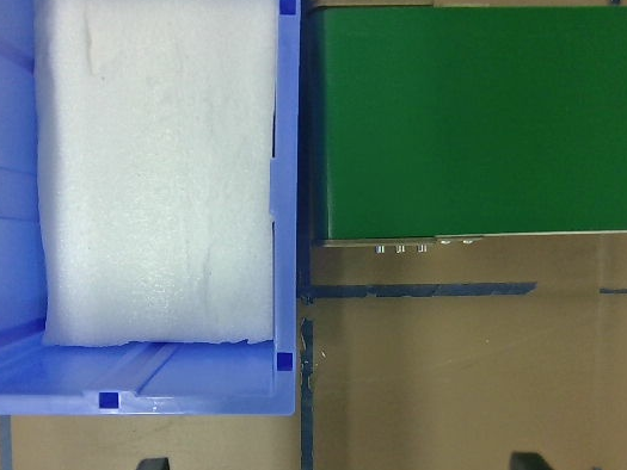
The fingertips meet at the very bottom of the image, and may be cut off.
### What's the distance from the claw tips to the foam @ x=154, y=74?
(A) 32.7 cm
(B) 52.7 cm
A

